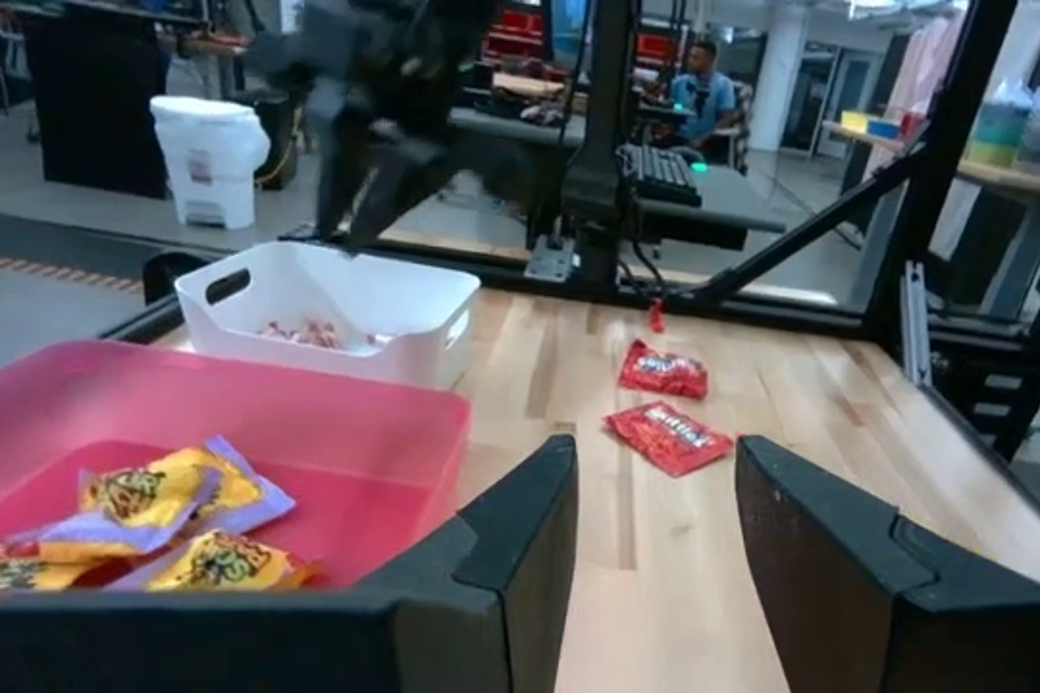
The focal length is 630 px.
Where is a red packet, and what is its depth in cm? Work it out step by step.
Position in the image: (667, 436)
Opposite edges: (619, 412), (709, 461)
Span in the image = √((709 - 619)² + (461 - 412)²) = 102 px
Physical span ≈ 8.4 cm
Distance from the camera = focal length × physical span / span in the image = 630 × 8.4 / 102 = 51.9 cm
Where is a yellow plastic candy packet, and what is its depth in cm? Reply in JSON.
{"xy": [222, 561], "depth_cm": 28.2}
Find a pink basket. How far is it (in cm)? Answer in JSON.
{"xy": [93, 405], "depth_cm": 38.5}
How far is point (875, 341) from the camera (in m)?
0.77
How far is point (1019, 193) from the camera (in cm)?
213.6
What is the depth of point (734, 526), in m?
0.41
